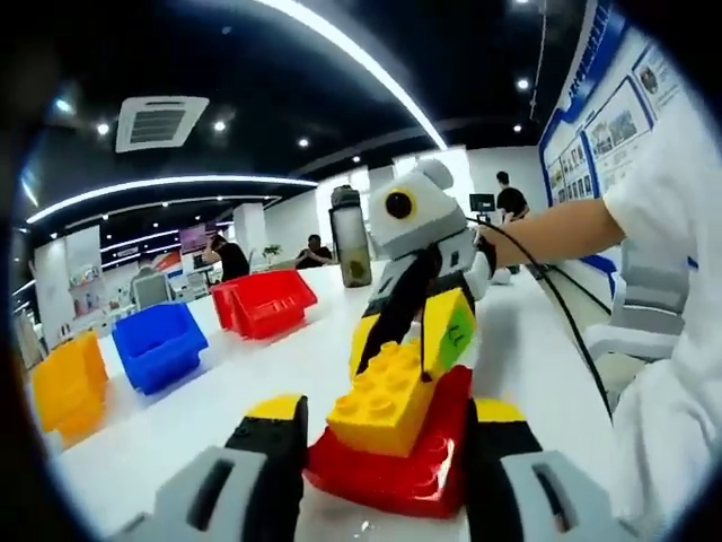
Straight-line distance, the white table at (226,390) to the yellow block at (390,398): 180 mm.
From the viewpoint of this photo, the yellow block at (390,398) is 83 mm away.
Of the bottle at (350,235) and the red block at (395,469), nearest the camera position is the red block.
